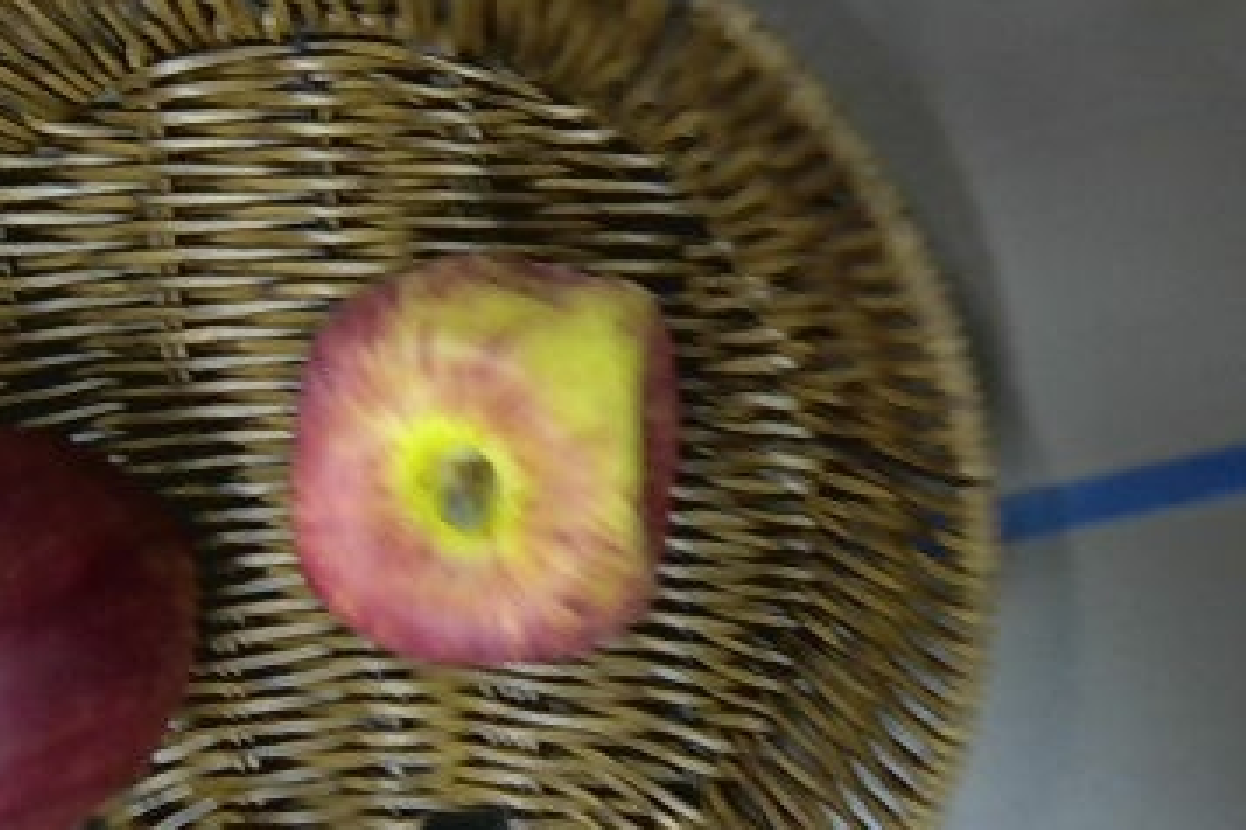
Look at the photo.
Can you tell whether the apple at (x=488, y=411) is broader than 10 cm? no
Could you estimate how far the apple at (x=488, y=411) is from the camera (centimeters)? From the lens, the apple at (x=488, y=411) is about 25.8 cm away.
